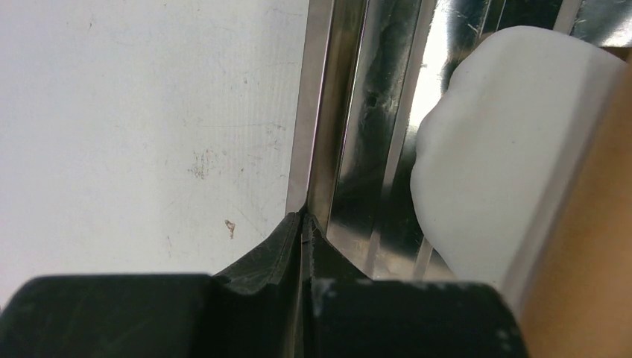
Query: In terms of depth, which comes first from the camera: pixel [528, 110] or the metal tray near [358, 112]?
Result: pixel [528, 110]
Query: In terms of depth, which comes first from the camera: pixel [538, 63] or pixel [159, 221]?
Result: pixel [538, 63]
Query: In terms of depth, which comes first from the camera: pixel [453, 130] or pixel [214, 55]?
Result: pixel [453, 130]
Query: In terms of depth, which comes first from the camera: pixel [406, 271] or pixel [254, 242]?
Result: pixel [406, 271]
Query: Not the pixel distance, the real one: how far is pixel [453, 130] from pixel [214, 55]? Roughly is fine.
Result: roughly 116 mm
